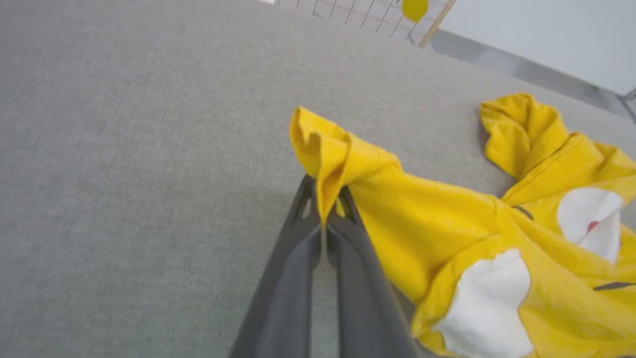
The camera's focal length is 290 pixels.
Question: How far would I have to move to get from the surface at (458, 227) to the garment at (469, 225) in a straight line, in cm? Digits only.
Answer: 0.7

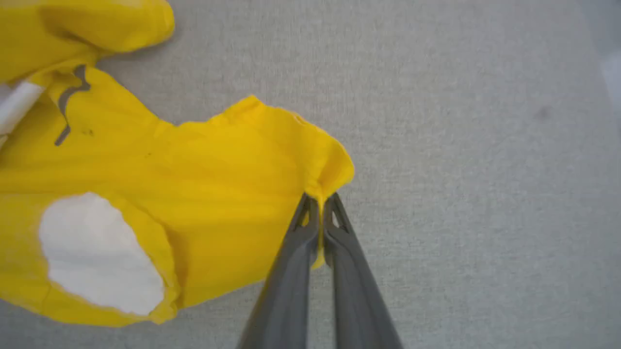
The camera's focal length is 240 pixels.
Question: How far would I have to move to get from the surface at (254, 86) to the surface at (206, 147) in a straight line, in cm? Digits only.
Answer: 5.6

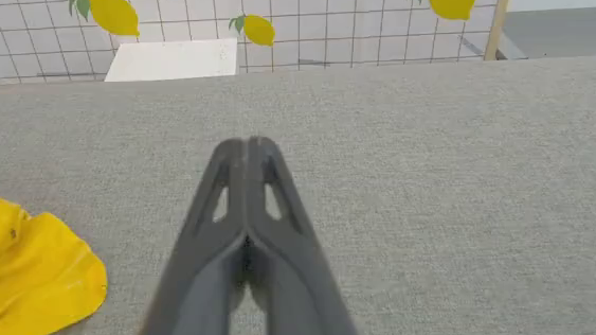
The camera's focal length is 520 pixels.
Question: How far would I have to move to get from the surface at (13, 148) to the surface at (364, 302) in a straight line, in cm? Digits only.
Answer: 26.5

